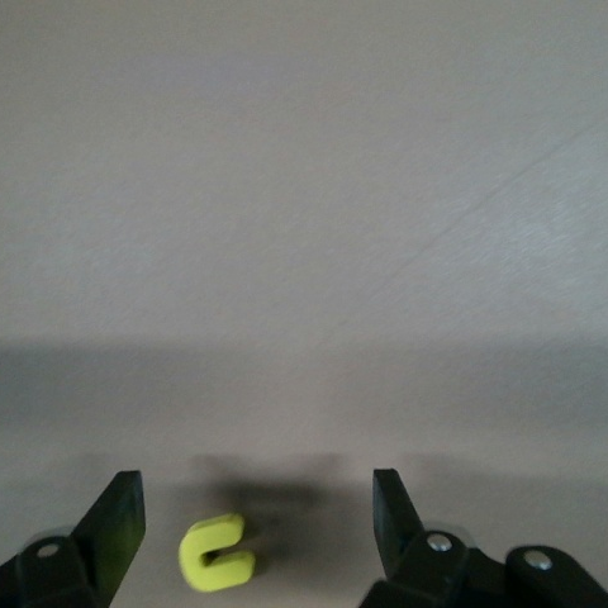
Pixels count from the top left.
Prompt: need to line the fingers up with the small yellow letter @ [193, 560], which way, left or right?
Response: left

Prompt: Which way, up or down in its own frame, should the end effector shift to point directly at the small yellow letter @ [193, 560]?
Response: down

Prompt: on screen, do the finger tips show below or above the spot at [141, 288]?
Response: below

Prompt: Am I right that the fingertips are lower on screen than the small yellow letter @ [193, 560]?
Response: no

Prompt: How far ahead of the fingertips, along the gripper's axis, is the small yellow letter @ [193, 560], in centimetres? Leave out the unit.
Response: 1.0

